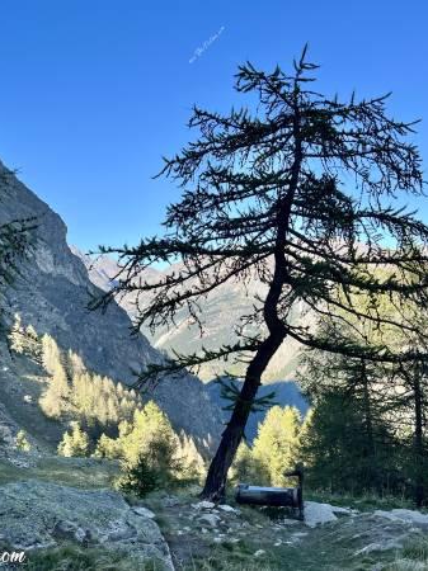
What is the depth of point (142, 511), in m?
8.86
